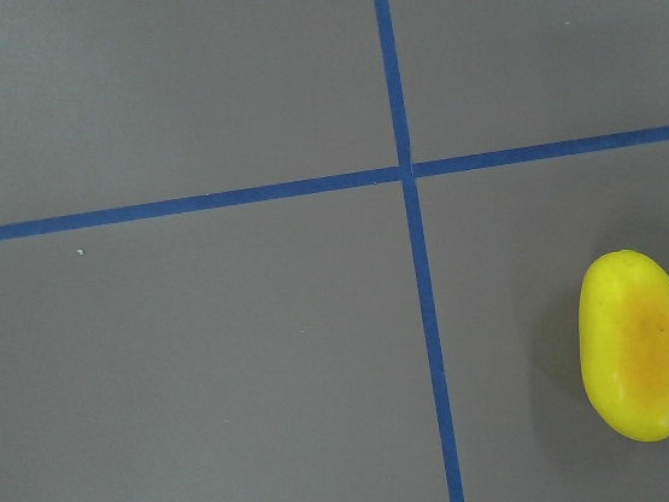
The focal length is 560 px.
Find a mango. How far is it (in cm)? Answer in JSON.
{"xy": [631, 307], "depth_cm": 34.0}
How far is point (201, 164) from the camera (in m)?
0.381
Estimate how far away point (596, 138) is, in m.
0.377
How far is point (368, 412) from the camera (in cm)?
38.8
